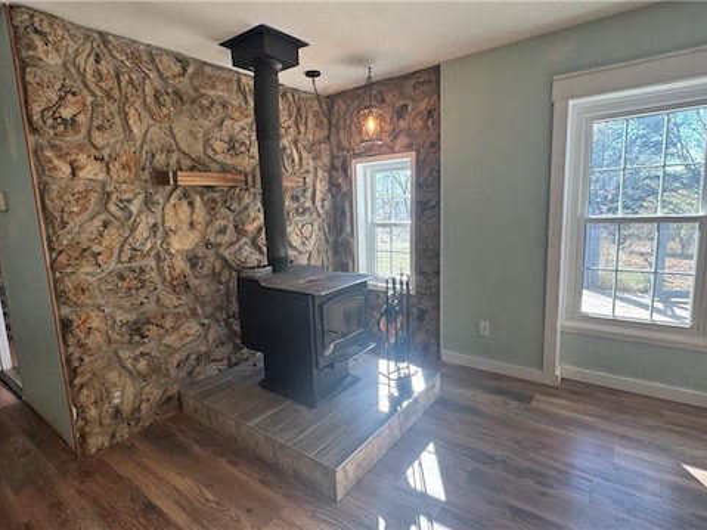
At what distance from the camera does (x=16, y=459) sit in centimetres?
212

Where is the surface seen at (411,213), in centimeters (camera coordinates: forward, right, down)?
(346, 51, -47)

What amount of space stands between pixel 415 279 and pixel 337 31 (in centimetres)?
208

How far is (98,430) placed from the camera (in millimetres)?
2196

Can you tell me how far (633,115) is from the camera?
2.62 meters

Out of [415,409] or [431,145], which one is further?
[431,145]

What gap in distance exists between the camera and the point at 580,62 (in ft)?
8.39

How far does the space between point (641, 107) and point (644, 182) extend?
19.1 inches

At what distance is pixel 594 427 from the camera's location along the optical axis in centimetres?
241

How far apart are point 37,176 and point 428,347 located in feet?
10.2

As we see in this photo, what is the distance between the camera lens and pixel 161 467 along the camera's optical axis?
2.08 meters

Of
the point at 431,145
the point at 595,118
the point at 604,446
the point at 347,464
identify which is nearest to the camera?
the point at 347,464

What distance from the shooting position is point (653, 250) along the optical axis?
106 inches

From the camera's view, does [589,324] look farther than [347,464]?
Yes

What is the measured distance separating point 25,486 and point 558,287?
3507mm

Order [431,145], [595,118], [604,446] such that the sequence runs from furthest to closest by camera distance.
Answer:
1. [431,145]
2. [595,118]
3. [604,446]

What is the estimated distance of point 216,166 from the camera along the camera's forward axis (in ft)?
9.22

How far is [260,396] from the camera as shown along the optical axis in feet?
8.24

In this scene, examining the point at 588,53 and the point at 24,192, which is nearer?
the point at 24,192

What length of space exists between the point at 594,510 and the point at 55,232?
9.95 ft

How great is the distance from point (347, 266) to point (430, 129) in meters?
1.56

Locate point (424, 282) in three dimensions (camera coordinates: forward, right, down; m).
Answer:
(3.47, 0.63, 0.16)

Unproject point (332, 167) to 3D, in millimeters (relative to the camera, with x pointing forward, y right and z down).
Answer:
(3865, -225, -998)
